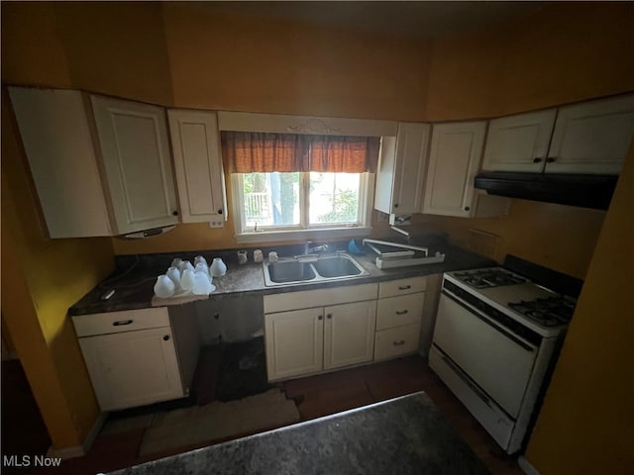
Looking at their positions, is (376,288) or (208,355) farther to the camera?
(208,355)

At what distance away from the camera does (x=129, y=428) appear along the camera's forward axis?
1673 millimetres

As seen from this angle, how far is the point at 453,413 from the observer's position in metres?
1.78

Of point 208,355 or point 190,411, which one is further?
point 208,355

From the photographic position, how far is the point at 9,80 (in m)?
1.11

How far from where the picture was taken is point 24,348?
1.28 metres

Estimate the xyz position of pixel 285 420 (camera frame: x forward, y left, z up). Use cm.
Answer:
(173, 21, -124)

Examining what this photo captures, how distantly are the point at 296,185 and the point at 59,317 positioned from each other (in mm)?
1712

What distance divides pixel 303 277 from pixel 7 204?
1.72 meters

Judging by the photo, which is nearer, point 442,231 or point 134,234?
point 134,234

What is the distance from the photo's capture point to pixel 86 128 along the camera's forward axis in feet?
4.07

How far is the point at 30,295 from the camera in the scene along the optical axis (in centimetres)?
121

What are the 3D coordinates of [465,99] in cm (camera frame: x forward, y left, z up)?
(177, -103, 96)

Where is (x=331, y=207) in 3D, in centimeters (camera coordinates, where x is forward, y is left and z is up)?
(234, -13, 28)

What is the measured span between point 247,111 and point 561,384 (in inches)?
91.5

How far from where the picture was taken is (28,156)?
4.00 ft

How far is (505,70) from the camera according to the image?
1.61m

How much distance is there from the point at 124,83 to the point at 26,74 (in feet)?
1.17

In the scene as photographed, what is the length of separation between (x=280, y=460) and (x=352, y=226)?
192cm

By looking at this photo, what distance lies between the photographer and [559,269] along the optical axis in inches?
66.6

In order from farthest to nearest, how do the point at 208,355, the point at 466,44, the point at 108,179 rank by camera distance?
the point at 208,355
the point at 466,44
the point at 108,179

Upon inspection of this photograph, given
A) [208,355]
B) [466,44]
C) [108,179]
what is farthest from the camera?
[208,355]

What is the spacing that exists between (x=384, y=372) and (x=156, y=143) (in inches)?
92.9
